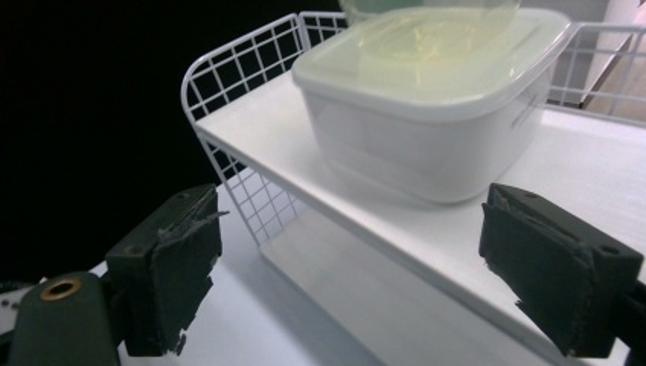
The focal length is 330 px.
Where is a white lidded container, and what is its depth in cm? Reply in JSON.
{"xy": [434, 98], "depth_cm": 13.1}
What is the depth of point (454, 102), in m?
0.126
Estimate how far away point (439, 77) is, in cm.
14.4
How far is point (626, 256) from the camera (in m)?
0.060
